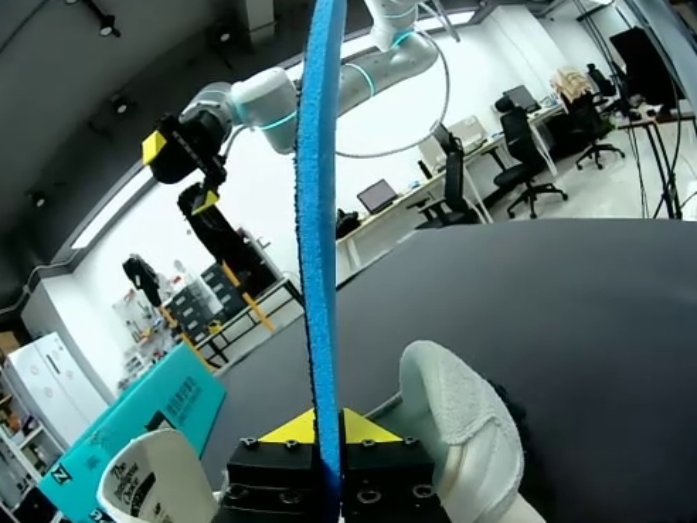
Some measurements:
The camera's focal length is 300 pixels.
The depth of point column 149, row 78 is 216.1 centimeters.
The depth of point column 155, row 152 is 25.9 centimeters.
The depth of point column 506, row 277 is 35.1 centimeters.
